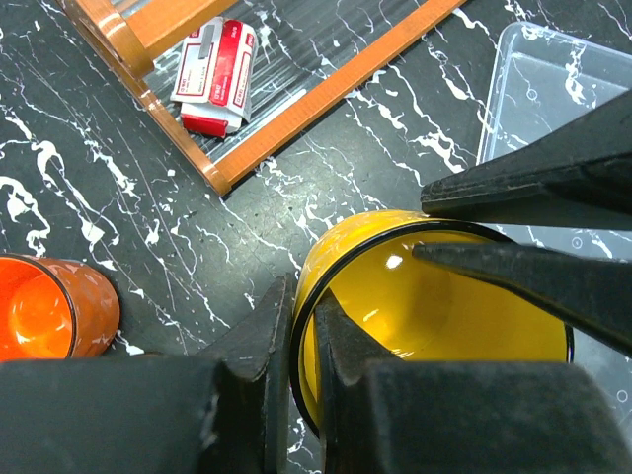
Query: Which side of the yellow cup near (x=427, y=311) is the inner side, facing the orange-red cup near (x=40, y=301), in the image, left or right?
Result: left
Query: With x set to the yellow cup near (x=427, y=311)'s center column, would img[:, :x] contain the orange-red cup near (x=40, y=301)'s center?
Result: yes
